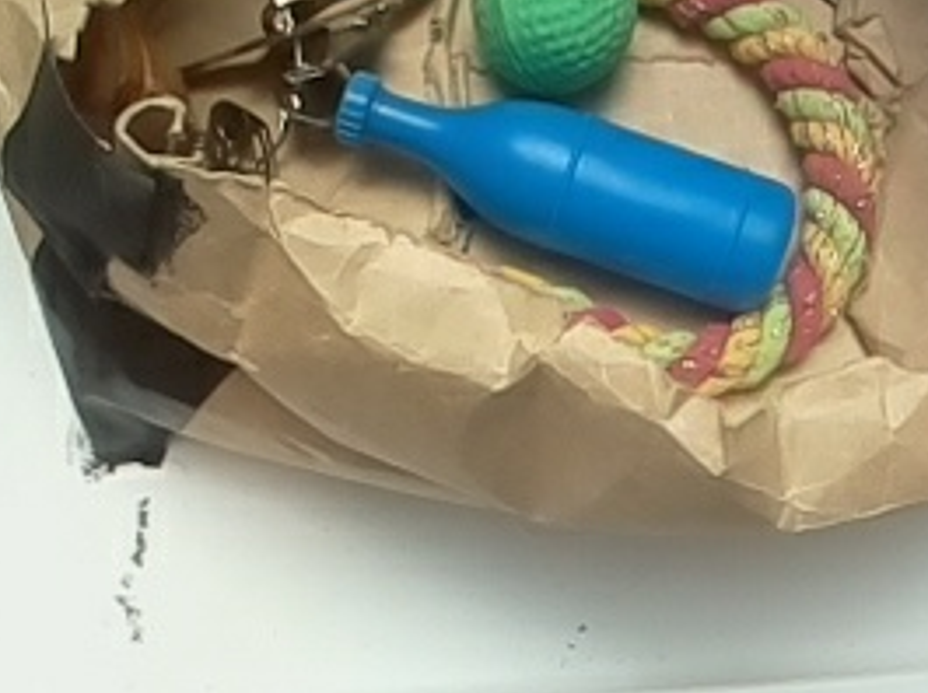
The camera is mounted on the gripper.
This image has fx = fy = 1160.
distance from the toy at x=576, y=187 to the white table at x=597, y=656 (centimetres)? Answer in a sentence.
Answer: The distance of the toy at x=576, y=187 from the white table at x=597, y=656 is about 11.4 centimetres.
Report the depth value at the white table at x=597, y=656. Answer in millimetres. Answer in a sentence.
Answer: Seen from the camera, the white table at x=597, y=656 lies at a depth of 288 millimetres.
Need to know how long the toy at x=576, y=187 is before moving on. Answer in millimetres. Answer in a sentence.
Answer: Judging from the image, the toy at x=576, y=187 is about 111 millimetres long.
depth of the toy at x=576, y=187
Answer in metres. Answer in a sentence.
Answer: The depth of the toy at x=576, y=187 is 0.270 metres.
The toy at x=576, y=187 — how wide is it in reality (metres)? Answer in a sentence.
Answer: The toy at x=576, y=187 measures 0.034 metres across.
